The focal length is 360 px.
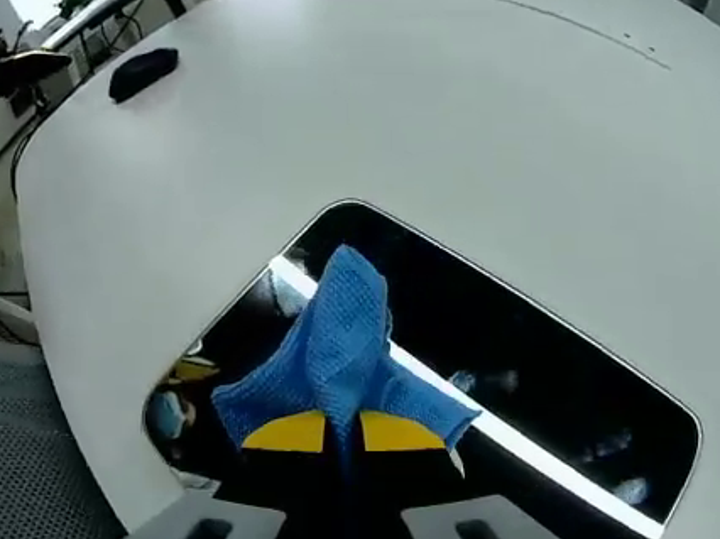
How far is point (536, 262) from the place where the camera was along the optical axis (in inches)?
6.26

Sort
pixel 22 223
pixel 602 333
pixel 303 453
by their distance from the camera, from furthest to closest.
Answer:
pixel 22 223 → pixel 602 333 → pixel 303 453

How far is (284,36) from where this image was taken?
0.327 m

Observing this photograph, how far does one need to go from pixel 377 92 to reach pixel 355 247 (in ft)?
0.465

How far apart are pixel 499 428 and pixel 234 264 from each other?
0.150 m

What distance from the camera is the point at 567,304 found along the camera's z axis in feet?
0.480

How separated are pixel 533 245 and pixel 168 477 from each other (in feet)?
0.687

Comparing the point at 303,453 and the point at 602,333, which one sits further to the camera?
the point at 602,333

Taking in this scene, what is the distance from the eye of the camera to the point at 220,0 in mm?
502

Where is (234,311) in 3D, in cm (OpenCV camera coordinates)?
(-6.1, 2.1, 16.4)

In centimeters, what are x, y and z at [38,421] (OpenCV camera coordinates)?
(-20.2, 10.4, 14.2)

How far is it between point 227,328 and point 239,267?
1.40 inches

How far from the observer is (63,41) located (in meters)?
0.439

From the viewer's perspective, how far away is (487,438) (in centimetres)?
12.1

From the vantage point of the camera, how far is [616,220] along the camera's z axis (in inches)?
6.45

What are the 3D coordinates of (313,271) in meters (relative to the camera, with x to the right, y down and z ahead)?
(-0.022, 0.001, 0.168)

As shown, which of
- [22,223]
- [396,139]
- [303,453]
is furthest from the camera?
[22,223]

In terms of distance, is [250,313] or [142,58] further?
[142,58]

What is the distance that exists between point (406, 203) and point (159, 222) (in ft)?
0.519

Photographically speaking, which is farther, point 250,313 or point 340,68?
point 340,68

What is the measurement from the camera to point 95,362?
0.530 ft

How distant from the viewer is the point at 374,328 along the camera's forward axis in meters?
0.116
